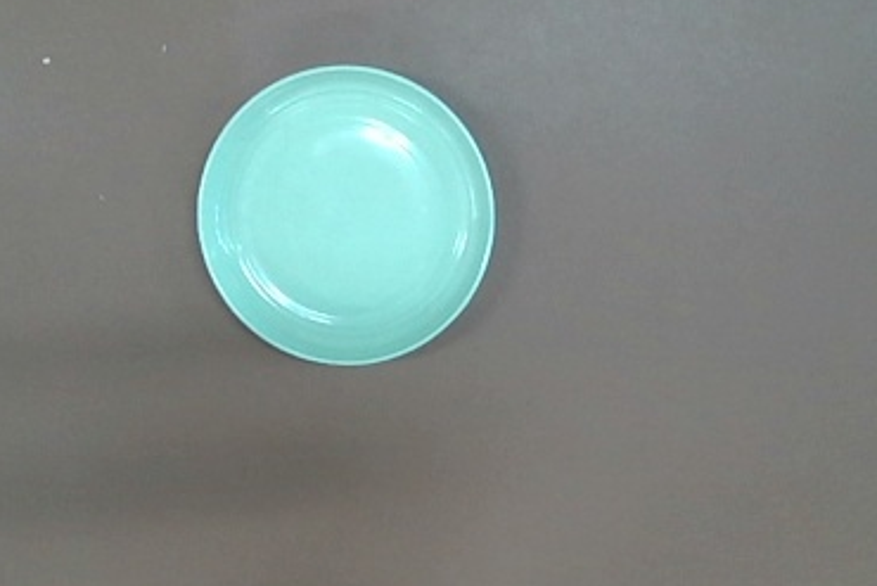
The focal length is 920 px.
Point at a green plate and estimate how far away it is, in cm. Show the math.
Location: (342, 193)
Opposite edges: (347, 67), (347, 364)
Size in the image = 364 − 67 = 297 px
True size ≈ 19.7 cm
Depth = focal length × true size ÷ size in the image = 920 × 19.7 ÷ 297 = 61.0 cm
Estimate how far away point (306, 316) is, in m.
0.643
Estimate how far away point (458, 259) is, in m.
0.628
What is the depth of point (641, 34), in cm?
60.3
